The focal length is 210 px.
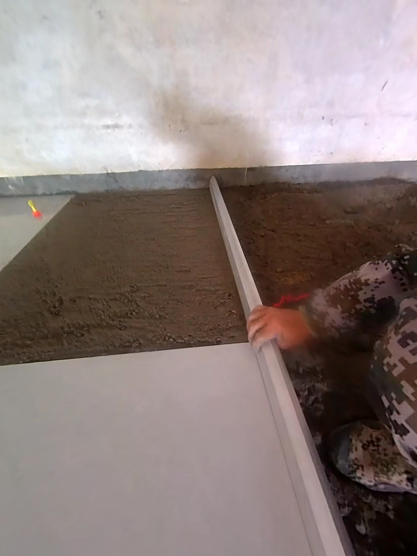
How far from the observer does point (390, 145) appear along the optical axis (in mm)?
1338

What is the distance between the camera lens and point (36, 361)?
498 millimetres

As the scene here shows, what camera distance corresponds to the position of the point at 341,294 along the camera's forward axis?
404mm

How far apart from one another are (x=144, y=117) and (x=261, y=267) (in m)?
1.02

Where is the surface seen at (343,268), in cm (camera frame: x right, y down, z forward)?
(46.4, -3.2, 72.9)

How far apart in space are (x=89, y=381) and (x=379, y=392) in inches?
20.00

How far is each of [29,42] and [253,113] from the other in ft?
3.48

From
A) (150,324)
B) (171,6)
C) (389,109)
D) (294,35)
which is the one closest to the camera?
(150,324)

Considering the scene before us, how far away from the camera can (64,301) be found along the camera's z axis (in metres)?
0.64

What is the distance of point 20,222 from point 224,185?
1.15 meters

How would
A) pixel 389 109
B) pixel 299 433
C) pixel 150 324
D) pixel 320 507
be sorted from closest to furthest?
pixel 320 507, pixel 299 433, pixel 150 324, pixel 389 109

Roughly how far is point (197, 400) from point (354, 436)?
31.9 cm

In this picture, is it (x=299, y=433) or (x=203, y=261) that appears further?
(x=203, y=261)

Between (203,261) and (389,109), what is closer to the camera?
(203,261)

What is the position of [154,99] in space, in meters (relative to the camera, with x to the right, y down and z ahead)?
(-0.272, -0.904, 1.073)

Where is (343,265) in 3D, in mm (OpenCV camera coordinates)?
(474, -43, 742)

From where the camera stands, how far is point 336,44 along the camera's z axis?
1.03 meters

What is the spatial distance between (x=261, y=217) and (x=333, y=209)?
360 millimetres

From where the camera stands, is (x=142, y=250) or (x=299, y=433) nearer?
(x=299, y=433)

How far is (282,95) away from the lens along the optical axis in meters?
1.13

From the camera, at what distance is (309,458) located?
1.032ft

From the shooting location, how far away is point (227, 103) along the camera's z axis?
44.00 inches

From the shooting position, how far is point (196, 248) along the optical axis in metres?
0.85
